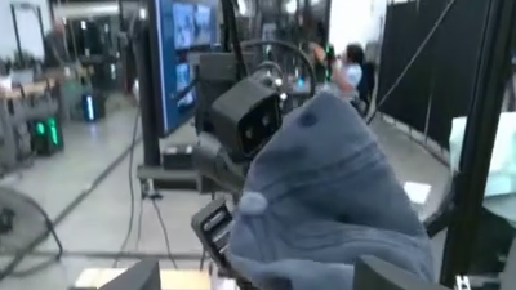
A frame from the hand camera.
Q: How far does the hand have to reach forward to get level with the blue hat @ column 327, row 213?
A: ~85 millimetres
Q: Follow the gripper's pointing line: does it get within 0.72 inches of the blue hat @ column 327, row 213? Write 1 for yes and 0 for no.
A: 0
